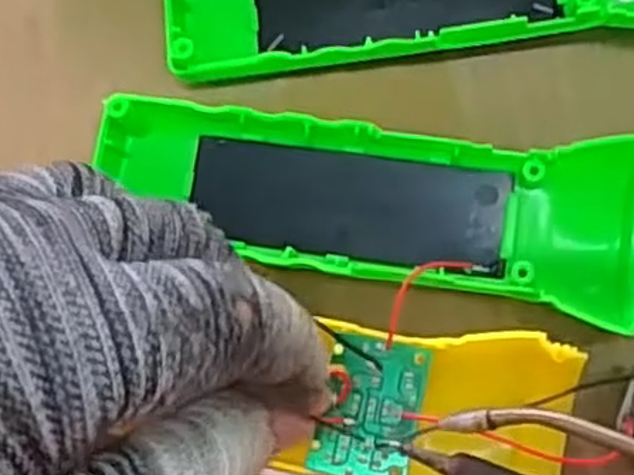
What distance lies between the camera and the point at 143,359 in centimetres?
15.4

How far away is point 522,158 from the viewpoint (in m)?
0.241

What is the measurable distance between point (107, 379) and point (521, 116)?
163 millimetres

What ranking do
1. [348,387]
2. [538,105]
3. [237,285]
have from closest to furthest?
[237,285]
[348,387]
[538,105]

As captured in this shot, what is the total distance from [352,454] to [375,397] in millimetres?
15

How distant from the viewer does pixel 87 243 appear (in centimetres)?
16.4

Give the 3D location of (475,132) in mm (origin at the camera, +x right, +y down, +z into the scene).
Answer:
(49, -32, 268)

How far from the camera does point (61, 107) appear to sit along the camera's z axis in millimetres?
284

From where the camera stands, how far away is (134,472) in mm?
175

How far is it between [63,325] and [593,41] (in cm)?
19.2

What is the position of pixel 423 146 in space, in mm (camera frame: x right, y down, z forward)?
(30, -25, 247)

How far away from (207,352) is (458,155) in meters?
0.111

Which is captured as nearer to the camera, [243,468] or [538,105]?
[243,468]

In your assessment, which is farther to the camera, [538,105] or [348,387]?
[538,105]

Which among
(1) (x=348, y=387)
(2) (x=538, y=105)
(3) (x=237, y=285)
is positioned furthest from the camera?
(2) (x=538, y=105)

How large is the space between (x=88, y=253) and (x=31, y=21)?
154 millimetres

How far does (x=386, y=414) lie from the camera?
22.5 cm

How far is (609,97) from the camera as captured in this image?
26.8 centimetres

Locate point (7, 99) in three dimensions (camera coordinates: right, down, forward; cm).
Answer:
(-9.4, -4.2, 28.3)

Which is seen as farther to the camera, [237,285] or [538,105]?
[538,105]

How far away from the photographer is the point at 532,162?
0.240m

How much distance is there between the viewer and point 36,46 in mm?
286

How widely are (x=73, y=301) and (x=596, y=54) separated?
7.35 inches
